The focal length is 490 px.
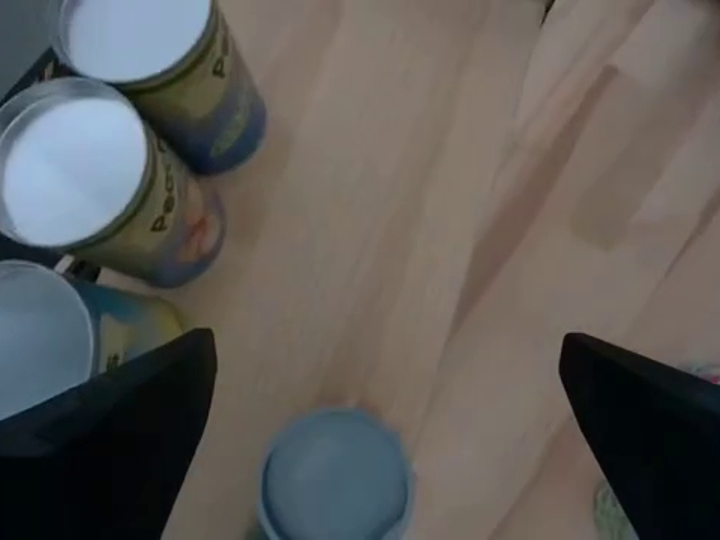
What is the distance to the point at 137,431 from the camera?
2.86 inches

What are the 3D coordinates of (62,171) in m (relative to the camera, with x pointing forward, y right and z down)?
(0.176, -0.110, -0.036)

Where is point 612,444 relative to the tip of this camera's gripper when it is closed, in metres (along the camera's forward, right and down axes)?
(-0.018, 0.039, 0.013)

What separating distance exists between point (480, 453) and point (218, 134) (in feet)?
1.01

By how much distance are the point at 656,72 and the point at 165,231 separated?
461 mm

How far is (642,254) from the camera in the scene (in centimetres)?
41.3

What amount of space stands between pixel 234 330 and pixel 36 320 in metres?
0.10

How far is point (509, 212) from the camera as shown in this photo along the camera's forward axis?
424mm

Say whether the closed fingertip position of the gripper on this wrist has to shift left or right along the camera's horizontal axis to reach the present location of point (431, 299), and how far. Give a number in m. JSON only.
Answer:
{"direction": "right", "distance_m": 0.029}

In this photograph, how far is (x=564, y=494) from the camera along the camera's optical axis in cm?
37.7

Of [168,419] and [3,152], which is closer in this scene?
[168,419]

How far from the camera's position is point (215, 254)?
10.39 inches

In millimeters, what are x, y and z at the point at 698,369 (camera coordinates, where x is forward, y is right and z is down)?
(392, 274, 81)

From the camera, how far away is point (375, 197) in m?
0.27

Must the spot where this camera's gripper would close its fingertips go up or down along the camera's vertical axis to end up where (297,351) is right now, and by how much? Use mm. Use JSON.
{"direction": "down", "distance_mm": 23}

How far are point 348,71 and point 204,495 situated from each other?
0.814ft

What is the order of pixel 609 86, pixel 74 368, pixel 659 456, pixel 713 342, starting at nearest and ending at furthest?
pixel 659 456
pixel 74 368
pixel 713 342
pixel 609 86

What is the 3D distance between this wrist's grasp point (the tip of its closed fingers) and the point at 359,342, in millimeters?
149

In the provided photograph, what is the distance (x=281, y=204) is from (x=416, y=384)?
12.3 cm

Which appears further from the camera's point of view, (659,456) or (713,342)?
(713,342)

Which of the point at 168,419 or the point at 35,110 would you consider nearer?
the point at 168,419

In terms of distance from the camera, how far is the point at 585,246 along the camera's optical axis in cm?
41.6

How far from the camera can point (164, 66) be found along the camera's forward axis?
0.19m

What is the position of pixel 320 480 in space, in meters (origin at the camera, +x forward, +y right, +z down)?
(0.196, -0.016, 0.086)

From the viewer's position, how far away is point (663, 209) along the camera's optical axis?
0.42 meters

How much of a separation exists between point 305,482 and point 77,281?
0.386ft

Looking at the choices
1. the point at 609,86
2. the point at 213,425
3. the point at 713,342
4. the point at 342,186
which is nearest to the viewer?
the point at 213,425
